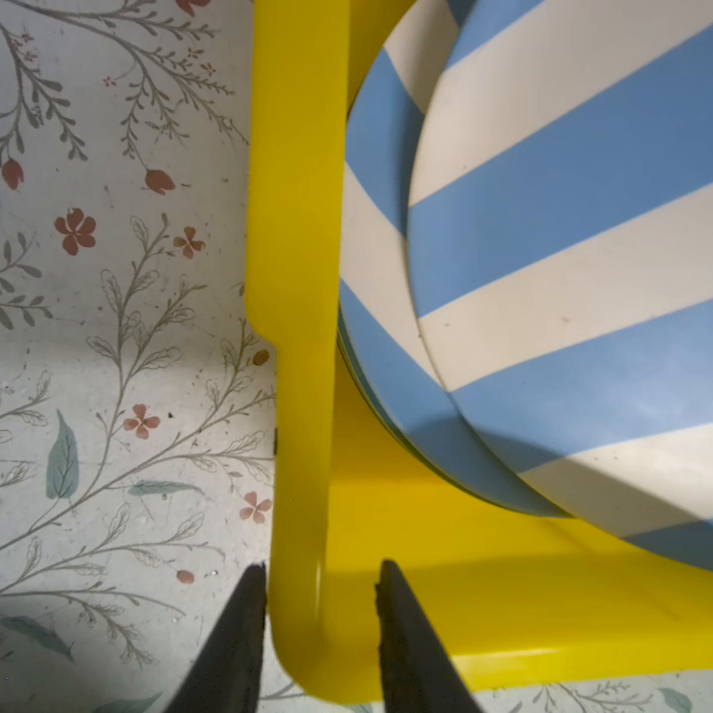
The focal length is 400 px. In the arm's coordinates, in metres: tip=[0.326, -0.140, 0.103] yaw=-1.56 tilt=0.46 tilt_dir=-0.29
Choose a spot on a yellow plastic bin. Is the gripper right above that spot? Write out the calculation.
Yellow plastic bin: at (546, 602)
Where the gripper would land: (315, 588)
Offset right in the image: about 0.064 m
Offset up in the image: about -0.013 m
Image right, in the arm's axes = (cos(yaw), sin(yaw)) = (cos(-1.56), sin(-1.56)) = (0.011, -1.000)
Image up, in the arm's axes = (-sin(yaw), cos(yaw)) = (1.000, 0.011)
Move = offset right * image right + offset up * image up = 0.064 * (0.011, -1.000) + (-0.013) * (1.000, 0.011) = (-0.012, -0.064) m
Goal = tip + move = (0.326, -0.140) + (-0.012, -0.064) = (0.314, -0.204) m
Length of the move = sqrt((-0.012)^2 + (-0.064)^2) = 0.065 m
Lined up (within 0.02 m)? 0.065 >= 0.02, so no
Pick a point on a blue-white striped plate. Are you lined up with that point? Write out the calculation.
Blue-white striped plate: at (649, 186)
Where the gripper would land: (315, 588)
Offset right in the image: about 0.087 m
Offset up in the image: about 0.090 m
Image right, in the arm's axes = (cos(yaw), sin(yaw)) = (cos(-1.56), sin(-1.56)) = (0.011, -1.000)
Image up, in the arm's axes = (-sin(yaw), cos(yaw)) = (1.000, 0.011)
Move = offset right * image right + offset up * image up = 0.087 * (0.011, -1.000) + 0.090 * (1.000, 0.011) = (0.091, -0.086) m
Goal = tip + move = (0.326, -0.140) + (0.091, -0.086) = (0.417, -0.226) m
Length of the move = sqrt(0.091^2 + (-0.086)^2) = 0.125 m
Lined up (within 0.02 m)? 0.125 >= 0.02, so no
